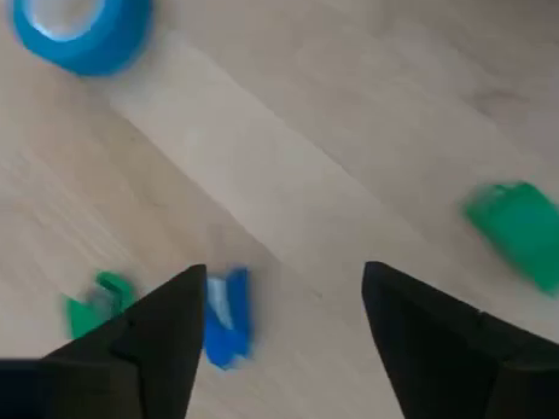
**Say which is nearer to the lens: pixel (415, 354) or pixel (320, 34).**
pixel (415, 354)

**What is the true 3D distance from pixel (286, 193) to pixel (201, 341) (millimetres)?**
86 millimetres

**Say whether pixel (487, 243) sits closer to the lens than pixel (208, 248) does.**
yes

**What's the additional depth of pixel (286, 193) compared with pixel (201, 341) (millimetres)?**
74 millimetres

